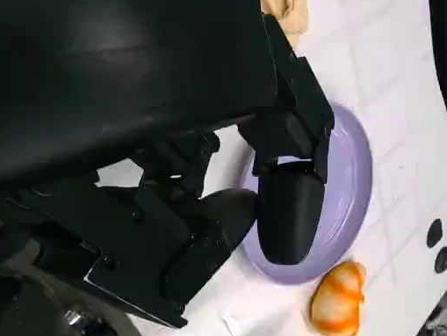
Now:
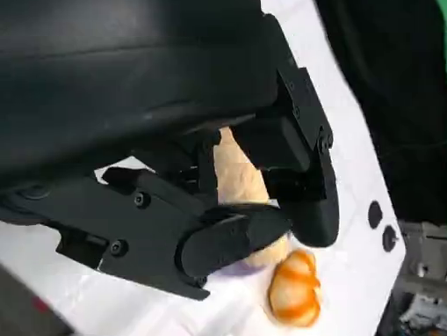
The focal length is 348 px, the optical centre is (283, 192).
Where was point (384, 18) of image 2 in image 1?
out of view
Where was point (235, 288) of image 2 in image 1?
[281, 292]
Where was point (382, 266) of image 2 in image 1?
[427, 285]
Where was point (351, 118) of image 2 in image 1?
[437, 128]
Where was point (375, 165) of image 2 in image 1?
out of view
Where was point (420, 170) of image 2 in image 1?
out of view
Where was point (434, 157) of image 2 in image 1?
out of view
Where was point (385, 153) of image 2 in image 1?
out of view
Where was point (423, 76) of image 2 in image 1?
out of view
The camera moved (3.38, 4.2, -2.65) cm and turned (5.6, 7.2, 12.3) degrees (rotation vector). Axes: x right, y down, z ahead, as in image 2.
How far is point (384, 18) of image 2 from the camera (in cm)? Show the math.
Same point in image 1: out of view, so can't triangulate
Depth ≈ 78.3 cm
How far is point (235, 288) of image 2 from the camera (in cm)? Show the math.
Same point in image 1: (281, 292)
Lens distortion: small
Without the rotation = (281, 292) rotated by (-5.6, -7.2, -12.3) degrees = (263, 333)
Parallax in y = 333 - 288 = 45 px
Pixels from centre = 333 - 192 = 141 px
Depth = (focal length × move down - pixels from centre × move ahead) / parallax = (348 × 4.2 - 141 × (-2.65)) / 45 = (1461.6 - (-373.65)) / 45 = 1835.25 / 45 = 40.8 cm
